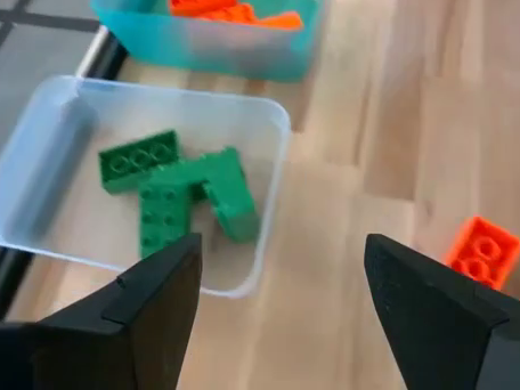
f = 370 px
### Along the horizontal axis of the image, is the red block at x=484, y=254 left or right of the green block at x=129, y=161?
right

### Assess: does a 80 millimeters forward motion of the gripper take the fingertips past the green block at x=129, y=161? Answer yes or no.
no

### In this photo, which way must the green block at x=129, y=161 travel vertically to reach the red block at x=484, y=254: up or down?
down

